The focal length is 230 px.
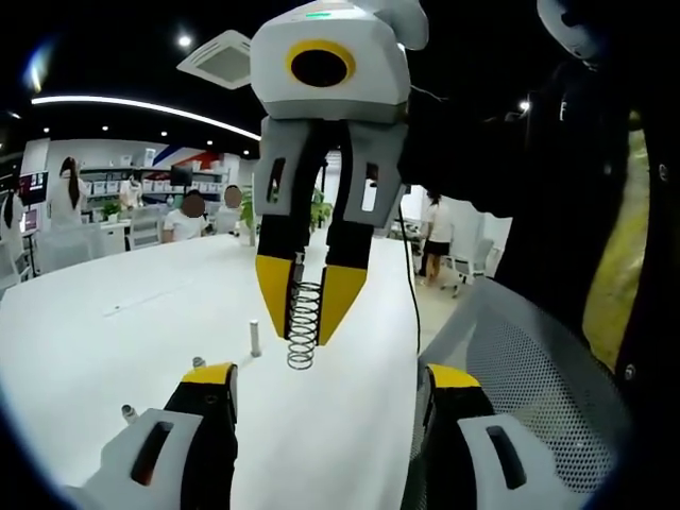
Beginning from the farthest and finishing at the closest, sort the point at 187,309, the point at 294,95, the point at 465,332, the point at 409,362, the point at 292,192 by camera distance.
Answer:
the point at 187,309, the point at 409,362, the point at 465,332, the point at 292,192, the point at 294,95

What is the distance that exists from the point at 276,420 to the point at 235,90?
4.29 meters

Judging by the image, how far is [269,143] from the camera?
0.373 feet

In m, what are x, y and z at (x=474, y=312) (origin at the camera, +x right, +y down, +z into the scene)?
(0.205, 0.071, 0.278)

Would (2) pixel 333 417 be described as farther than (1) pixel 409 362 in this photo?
No

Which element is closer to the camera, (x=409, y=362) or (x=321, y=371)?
(x=321, y=371)

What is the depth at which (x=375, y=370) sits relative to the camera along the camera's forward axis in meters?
0.30

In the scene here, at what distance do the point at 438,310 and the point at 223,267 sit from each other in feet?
7.89

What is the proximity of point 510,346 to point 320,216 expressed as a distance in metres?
0.82

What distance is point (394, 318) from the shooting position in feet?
1.57

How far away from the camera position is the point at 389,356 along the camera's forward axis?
1.119 ft

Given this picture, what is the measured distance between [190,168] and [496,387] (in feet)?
15.46

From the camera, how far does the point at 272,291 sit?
0.12 m

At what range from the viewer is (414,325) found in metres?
0.45

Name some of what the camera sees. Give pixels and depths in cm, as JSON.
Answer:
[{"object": "spring", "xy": [302, 330], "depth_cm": 12.4}]

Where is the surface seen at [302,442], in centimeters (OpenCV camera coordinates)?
(-3.3, 18.1, 17.4)

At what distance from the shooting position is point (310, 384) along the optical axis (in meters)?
0.27

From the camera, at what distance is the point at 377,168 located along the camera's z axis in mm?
110
